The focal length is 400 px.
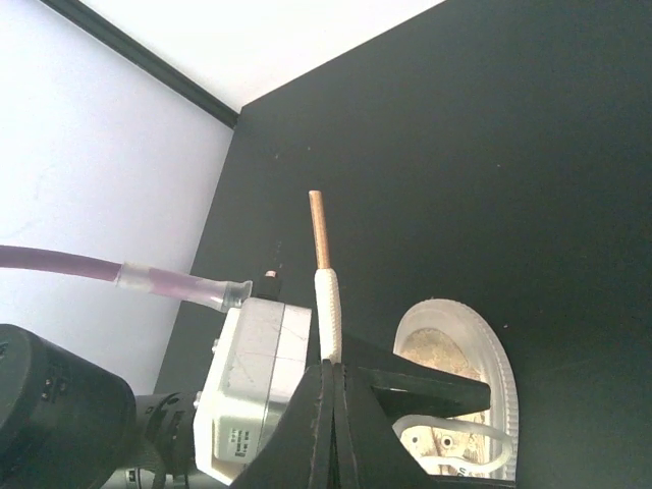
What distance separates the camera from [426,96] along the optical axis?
1.698 feet

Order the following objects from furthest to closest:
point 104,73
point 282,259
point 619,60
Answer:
point 104,73 > point 282,259 > point 619,60

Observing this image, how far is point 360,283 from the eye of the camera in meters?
0.480

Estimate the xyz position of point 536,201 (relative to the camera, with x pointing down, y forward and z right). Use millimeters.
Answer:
(-42, 371, 201)

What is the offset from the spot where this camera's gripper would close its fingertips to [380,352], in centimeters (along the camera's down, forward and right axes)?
(1.6, 8.8, 2.4)

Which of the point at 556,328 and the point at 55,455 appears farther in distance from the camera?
the point at 556,328

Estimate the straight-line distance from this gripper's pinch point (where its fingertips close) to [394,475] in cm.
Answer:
4.6

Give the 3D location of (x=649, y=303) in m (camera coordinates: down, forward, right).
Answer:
(0.042, 0.288, 0.239)

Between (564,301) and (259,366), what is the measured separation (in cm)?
30.2

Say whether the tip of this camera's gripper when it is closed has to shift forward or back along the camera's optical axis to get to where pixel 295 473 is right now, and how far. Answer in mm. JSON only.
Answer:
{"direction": "back", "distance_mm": 44}

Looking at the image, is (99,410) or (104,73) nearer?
(99,410)

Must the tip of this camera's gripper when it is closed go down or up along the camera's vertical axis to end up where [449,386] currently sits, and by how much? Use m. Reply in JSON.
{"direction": "down", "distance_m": 0.029}

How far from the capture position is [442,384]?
177mm

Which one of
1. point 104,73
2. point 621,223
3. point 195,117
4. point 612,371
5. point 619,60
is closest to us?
point 612,371

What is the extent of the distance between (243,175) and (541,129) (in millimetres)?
535

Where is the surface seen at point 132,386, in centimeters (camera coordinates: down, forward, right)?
(27.6, 77.4, -37.0)

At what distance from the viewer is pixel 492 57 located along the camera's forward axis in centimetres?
46.6

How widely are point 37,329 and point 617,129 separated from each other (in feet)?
2.772

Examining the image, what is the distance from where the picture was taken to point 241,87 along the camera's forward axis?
2.812ft

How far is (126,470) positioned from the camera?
0.588 feet

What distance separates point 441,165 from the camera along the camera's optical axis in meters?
0.461

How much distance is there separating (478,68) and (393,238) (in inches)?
9.01

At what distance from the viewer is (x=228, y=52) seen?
763mm

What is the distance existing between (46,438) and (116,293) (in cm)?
69.1

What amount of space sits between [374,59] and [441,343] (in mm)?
474

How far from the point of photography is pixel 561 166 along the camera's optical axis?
1.201 feet

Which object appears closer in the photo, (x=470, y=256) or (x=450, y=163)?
(x=470, y=256)
